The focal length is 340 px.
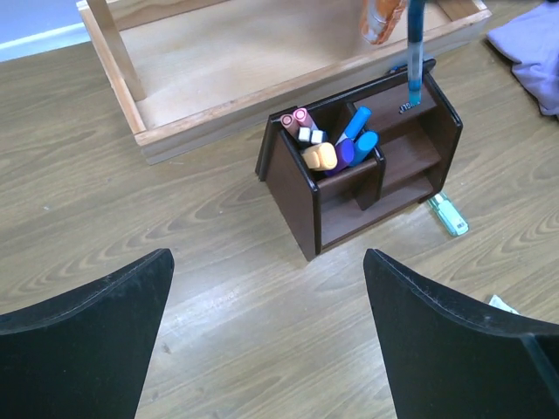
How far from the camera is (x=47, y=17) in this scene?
48.5 centimetres

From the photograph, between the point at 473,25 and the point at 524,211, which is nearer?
the point at 524,211

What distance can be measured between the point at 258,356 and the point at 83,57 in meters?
0.474

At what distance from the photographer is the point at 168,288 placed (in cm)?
14.6

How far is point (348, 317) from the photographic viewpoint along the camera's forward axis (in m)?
0.410

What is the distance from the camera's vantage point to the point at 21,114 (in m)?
0.445

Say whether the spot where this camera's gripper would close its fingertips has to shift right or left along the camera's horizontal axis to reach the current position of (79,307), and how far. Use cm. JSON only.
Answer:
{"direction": "left", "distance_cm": 4.4}

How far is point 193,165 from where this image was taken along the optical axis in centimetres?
45.0

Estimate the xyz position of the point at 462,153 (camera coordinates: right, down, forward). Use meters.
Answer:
(0.269, -0.090, 0.505)

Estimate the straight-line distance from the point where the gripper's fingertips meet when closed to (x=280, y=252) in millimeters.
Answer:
278

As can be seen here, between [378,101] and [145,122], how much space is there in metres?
0.301

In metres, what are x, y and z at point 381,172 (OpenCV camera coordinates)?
(0.099, -0.041, 0.341)

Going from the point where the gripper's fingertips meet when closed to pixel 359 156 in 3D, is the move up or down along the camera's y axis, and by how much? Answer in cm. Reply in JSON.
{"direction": "up", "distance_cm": 7.2}

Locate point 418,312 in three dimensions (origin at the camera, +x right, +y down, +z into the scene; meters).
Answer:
(0.037, 0.026, 0.091)

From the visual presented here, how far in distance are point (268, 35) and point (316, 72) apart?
0.133 m

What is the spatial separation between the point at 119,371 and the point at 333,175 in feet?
0.843

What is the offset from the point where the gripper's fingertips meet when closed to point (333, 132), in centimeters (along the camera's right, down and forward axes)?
(6.4, -11.1, 23.6)

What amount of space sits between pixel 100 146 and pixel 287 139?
0.271m

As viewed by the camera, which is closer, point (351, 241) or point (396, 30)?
point (351, 241)

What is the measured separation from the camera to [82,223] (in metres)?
0.409

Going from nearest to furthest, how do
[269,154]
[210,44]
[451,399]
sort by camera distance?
[451,399] → [269,154] → [210,44]

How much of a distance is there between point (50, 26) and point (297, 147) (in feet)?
1.464

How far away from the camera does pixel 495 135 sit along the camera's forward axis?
524mm

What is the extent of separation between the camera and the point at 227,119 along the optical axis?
43.1cm

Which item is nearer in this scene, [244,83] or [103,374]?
[103,374]

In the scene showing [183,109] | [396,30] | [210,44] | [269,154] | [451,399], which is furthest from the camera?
[396,30]

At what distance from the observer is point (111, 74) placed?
0.416m
